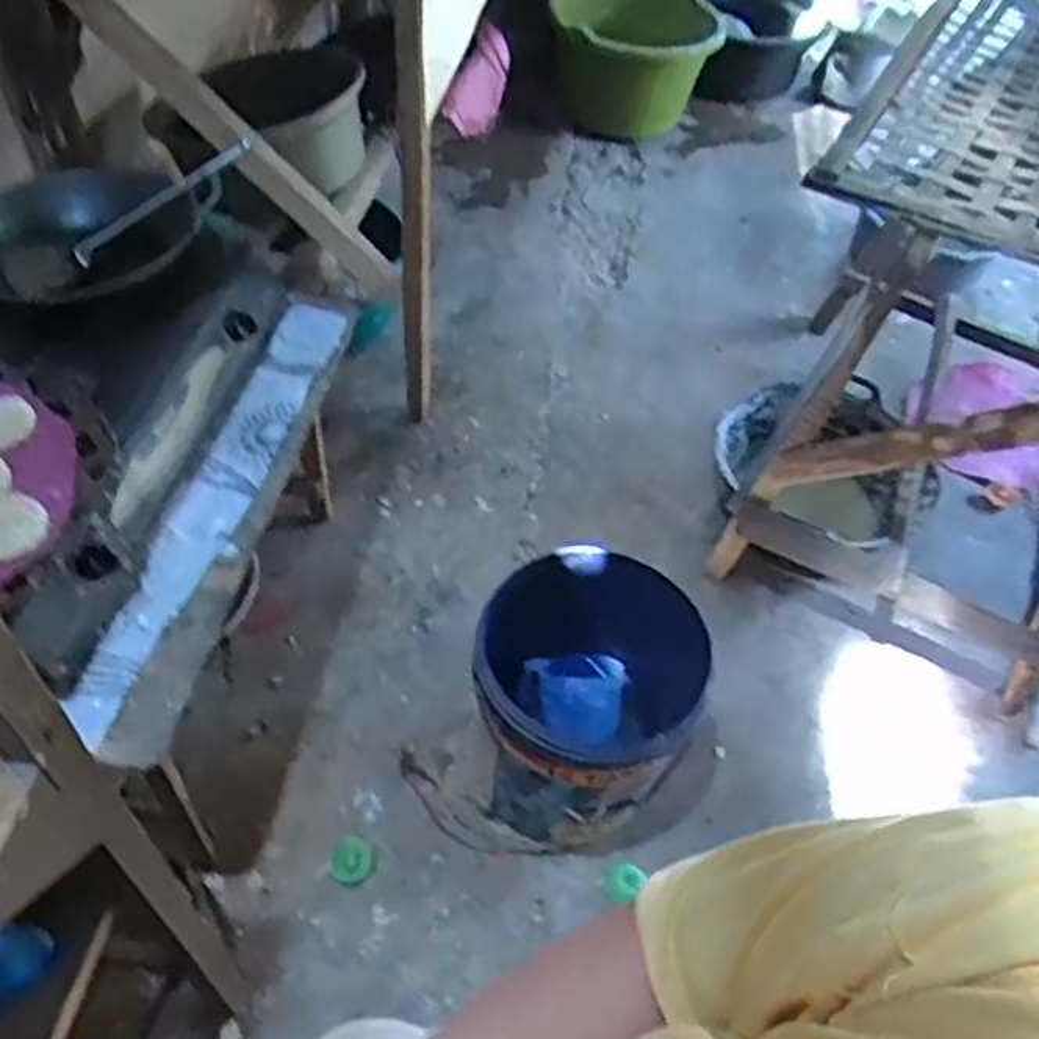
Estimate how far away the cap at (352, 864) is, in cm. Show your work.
Endpoints: (351, 835), (351, 887)
True size ≈ 7.6 cm
Size in pixels = 887 - 835 = 52 px
Focal length ≈ 930 px
Depth = focal length × true size / size in pixels = 930 × 7.6 / 52 = 135.9 cm
